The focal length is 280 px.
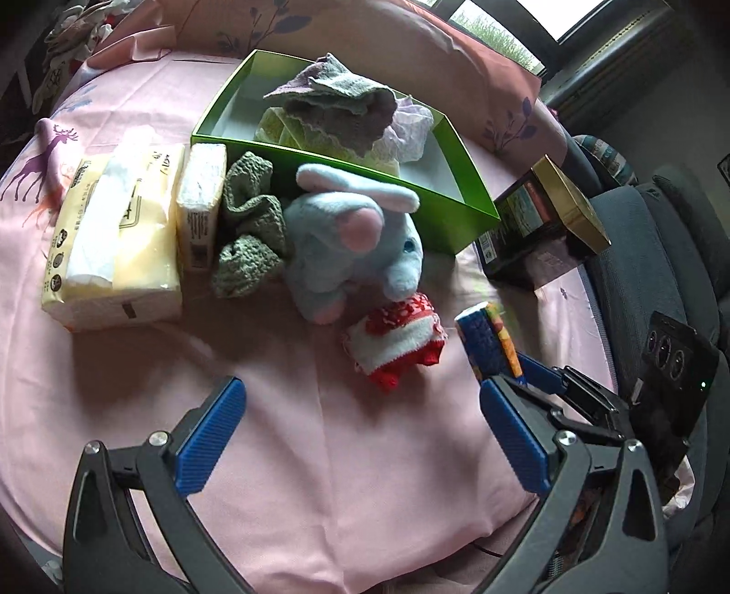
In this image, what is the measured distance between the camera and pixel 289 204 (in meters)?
0.182

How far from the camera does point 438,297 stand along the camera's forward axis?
0.262 m

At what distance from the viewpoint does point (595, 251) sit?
26.6cm

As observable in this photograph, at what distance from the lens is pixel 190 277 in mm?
164

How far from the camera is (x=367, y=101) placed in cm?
18.8

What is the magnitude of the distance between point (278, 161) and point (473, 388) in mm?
243

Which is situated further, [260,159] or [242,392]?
[260,159]

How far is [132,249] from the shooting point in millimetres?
106

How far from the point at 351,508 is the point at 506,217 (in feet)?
1.086

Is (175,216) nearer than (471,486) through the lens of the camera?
Yes

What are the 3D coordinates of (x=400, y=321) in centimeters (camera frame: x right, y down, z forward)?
(2.3, 1.5, 18.6)

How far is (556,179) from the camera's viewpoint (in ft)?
0.753

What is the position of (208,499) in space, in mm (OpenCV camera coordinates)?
(-91, 115, 111)

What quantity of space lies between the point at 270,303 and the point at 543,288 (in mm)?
414

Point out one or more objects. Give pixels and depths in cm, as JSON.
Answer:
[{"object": "red-and-white sock", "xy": [397, 343], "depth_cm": 18.0}]

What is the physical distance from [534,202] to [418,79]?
0.388 m

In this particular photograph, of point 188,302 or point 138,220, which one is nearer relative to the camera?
point 138,220

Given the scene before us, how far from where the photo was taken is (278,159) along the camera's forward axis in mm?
161
